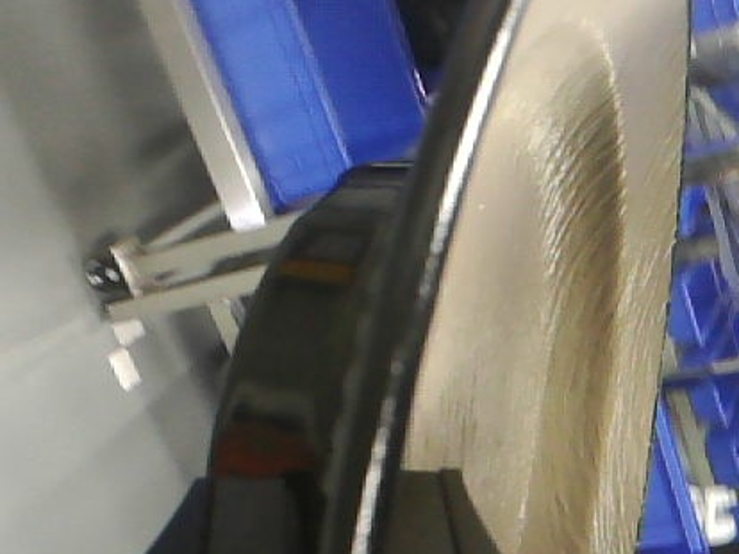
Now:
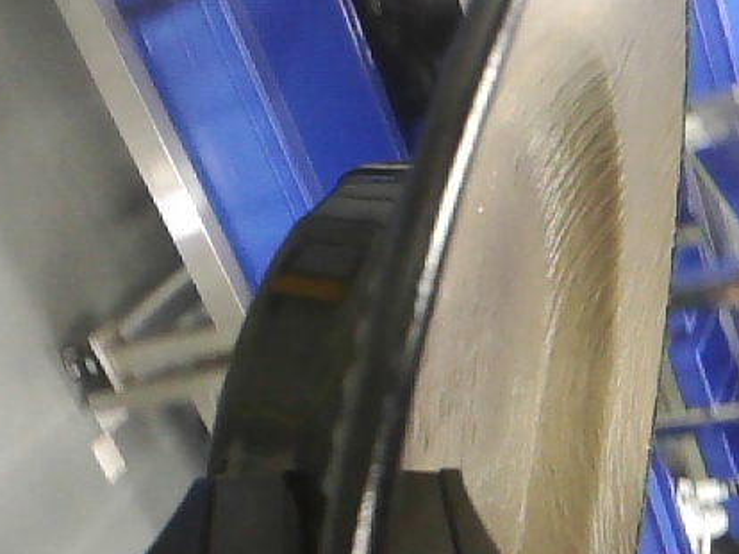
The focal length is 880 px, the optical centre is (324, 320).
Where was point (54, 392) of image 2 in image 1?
[73, 299]
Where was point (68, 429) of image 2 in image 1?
[85, 338]
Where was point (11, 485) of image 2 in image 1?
[28, 378]
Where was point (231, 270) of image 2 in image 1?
[249, 162]
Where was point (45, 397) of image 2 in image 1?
[65, 303]
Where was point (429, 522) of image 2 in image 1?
on the gripper
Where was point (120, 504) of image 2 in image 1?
[130, 418]
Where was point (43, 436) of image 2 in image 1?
[61, 339]
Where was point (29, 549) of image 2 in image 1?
[41, 441]
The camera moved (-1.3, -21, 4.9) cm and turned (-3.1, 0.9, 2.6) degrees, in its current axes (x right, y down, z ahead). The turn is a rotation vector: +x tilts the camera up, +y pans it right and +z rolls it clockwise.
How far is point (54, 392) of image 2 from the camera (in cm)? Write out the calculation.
In image 1: (73, 299)
Lens distortion: small
Without the rotation = (73, 299) rotated by (3.1, -0.9, -2.6) degrees = (56, 263)
Disparity in y = 263 - 392 = -129 px
Pixels from centre = 263 - 320 = -57 px
Depth = (focal length * move down - pixels from centre * move ahead) / disparity = (880 * (-21) - (-57) * 4.9) / (-129) = (-18480 - (-279.3)) / (-129) = -18200.7 / (-129) = 141.1 cm
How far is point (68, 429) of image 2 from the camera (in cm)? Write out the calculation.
In image 1: (85, 338)
Lens distortion: small
Without the rotation = (85, 338) rotated by (3.1, -0.9, -2.6) degrees = (70, 302)
Disparity in y = 302 - 429 = -127 px
Pixels from centre = 302 - 320 = -18 px
Depth = (focal length * move down - pixels from centre * move ahead) / disparity = (880 * (-21) - (-18) * 4.9) / (-127) = (-18480 - (-88.2)) / (-127) = -18391.8 / (-127) = 144.8 cm
